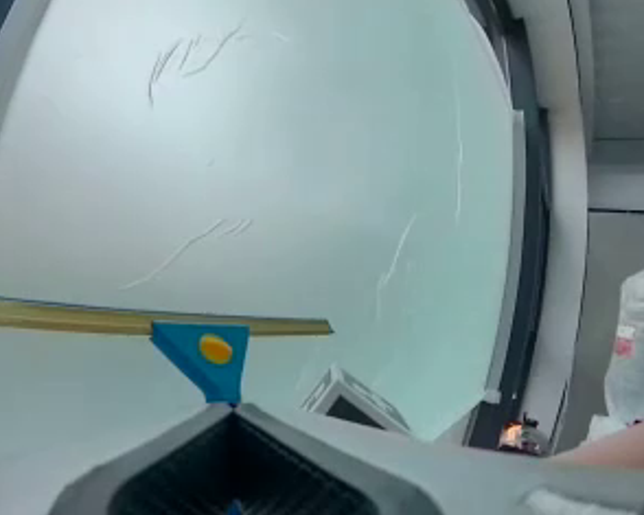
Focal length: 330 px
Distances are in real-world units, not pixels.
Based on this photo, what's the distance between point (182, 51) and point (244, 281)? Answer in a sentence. Measured point to point, point (182, 51) and point (244, 281) are 20.4cm apart.
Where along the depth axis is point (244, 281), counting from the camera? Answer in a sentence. The depth of point (244, 281) is 29.1cm.
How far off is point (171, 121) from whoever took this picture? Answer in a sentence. As far as I can tell, point (171, 121) is 21.8cm from the camera.
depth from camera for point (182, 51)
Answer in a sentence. Point (182, 51) appears at a camera distance of 21.6cm.
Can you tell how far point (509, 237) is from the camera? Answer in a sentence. From the viewpoint of this photo, point (509, 237) is 139.3cm away.
